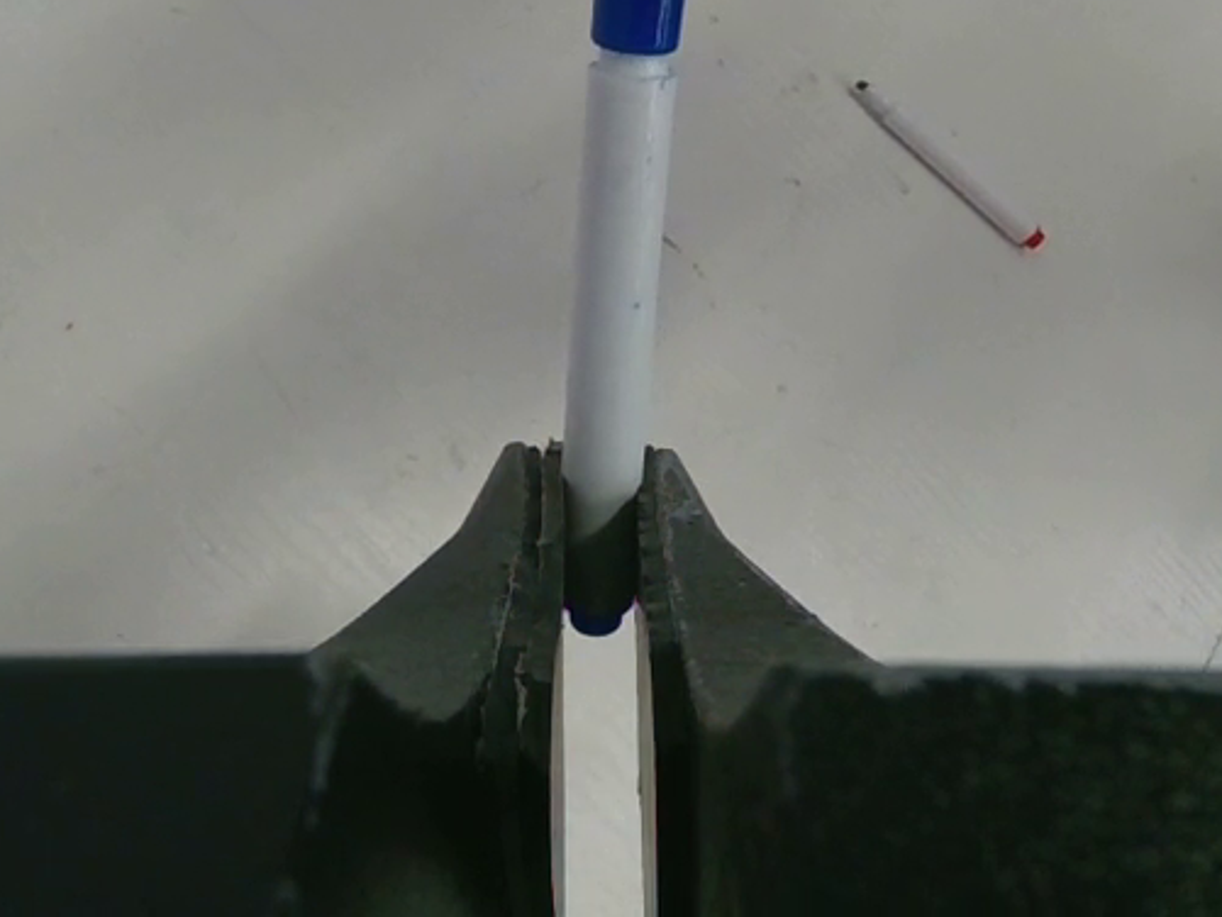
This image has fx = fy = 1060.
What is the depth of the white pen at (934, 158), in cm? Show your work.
Actual span ≈ 8.7 cm
Opposite edges: (850, 88), (1037, 245)
Span in the image = √((1037 - 850)² + (245 - 88)²) = 244 px
Depth = focal length · actual span / span in the image = 1060 · 8.7 / 244 = 37.8 cm
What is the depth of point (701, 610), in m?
0.088
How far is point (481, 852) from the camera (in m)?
0.061
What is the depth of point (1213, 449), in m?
0.385
